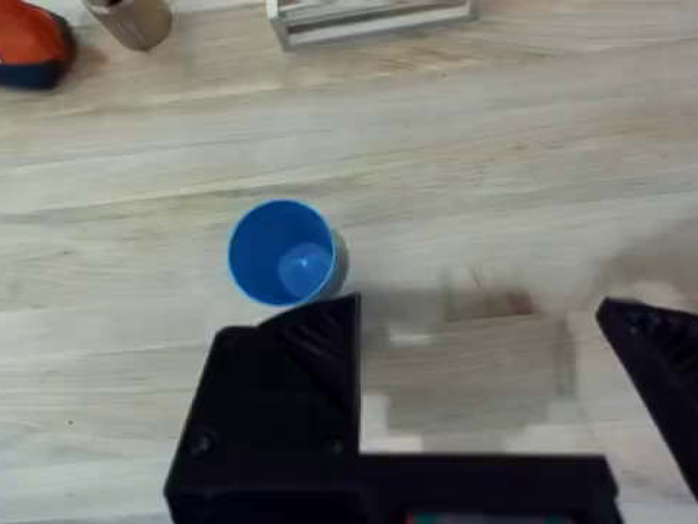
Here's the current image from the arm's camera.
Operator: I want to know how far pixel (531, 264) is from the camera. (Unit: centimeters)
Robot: ~45.0 cm
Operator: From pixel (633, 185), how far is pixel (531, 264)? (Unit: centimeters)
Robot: ~11.1 cm
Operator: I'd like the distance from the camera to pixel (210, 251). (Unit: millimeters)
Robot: ~483 mm
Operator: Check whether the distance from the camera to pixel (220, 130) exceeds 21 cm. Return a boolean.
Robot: true
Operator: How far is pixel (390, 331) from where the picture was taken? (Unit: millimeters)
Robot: ~455 mm
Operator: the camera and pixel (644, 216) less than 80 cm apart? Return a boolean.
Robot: true
